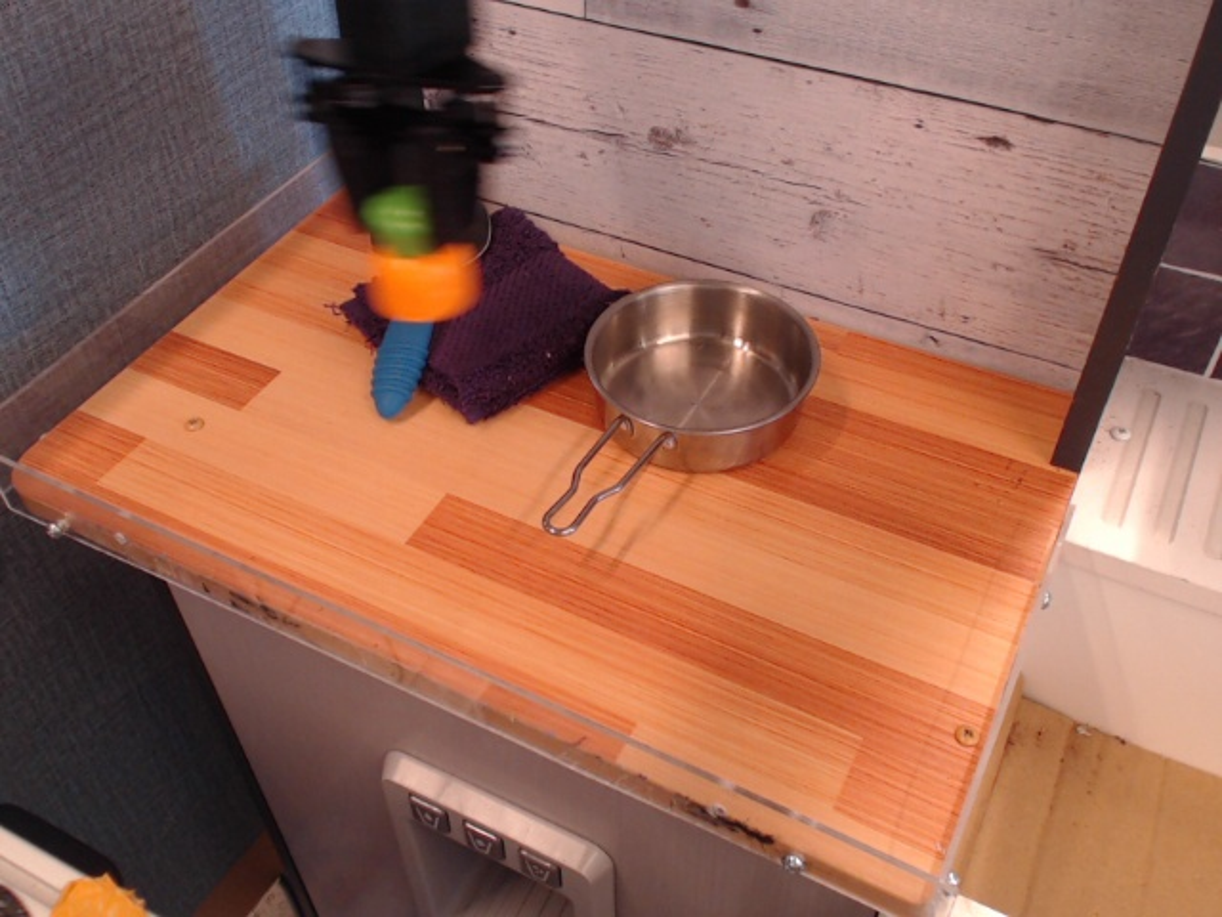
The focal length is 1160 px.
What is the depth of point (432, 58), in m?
0.417
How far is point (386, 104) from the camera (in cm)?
43.6
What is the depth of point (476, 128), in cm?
41.2
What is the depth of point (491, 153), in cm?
41.1
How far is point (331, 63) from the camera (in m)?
0.422
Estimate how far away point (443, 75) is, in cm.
40.5
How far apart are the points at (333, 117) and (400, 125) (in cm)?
2.6
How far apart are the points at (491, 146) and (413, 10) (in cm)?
5.3
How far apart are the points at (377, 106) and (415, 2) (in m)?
0.047
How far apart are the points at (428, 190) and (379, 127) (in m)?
0.034
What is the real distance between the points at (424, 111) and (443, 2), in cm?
3.8
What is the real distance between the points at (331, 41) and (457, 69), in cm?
6.5
